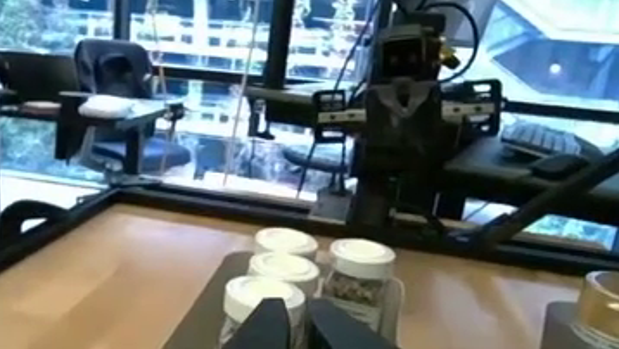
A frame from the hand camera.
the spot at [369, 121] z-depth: 0.58 m
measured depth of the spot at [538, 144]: 1.13 m
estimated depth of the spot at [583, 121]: 3.36 m
